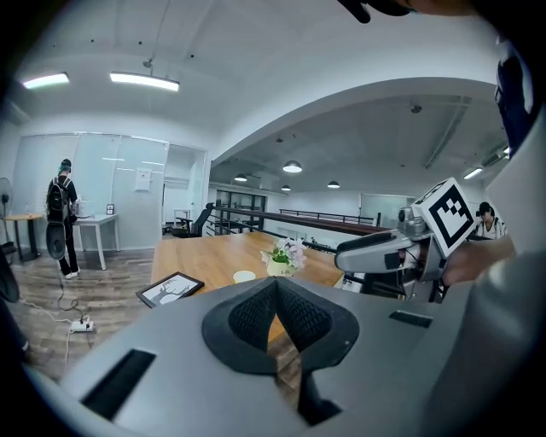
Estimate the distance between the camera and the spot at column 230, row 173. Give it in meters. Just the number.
6.16
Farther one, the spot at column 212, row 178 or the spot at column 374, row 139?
spot at column 212, row 178
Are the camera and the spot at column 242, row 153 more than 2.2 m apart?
Yes.
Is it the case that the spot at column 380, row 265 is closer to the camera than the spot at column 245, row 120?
Yes.
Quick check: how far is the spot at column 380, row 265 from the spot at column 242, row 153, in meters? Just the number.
5.74
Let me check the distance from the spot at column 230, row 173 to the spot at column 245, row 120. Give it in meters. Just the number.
4.45
